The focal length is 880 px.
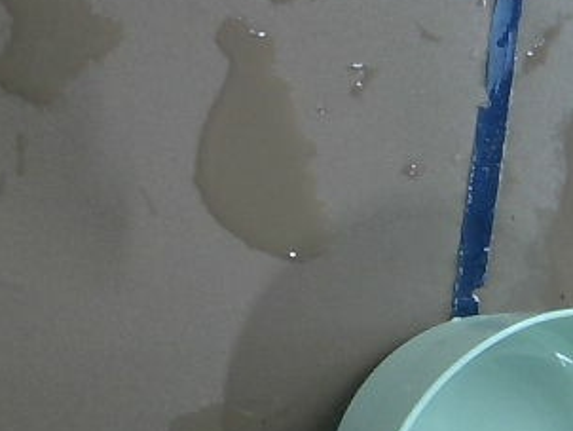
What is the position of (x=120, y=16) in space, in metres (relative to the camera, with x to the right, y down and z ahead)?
(-0.043, -0.052, 0.223)

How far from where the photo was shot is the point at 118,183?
8.97 inches

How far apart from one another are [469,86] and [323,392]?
99 mm

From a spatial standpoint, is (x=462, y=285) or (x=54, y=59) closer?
(x=54, y=59)

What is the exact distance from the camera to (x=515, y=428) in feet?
0.895

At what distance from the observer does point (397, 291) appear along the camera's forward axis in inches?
10.34

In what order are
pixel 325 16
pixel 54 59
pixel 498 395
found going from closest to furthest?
pixel 54 59 → pixel 325 16 → pixel 498 395

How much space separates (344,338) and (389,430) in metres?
0.042

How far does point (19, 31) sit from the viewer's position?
0.702ft

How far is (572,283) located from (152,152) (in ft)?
0.459

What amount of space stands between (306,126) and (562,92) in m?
0.085

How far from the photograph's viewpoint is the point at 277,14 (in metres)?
0.240

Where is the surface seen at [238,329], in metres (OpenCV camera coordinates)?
(-0.013, 0.031, 0.245)

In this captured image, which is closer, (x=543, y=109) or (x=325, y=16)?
(x=325, y=16)

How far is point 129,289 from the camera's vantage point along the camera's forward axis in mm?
232

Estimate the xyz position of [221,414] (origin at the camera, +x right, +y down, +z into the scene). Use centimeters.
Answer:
(-1.8, 5.5, 24.5)

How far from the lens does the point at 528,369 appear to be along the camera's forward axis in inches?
10.64

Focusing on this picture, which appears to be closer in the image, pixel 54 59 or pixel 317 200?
pixel 54 59

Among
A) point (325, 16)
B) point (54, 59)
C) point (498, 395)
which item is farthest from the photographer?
point (498, 395)

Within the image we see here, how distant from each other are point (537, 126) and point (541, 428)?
90 mm

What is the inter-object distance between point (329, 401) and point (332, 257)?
41 millimetres

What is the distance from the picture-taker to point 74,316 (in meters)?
0.227

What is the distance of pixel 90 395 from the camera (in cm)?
23.1
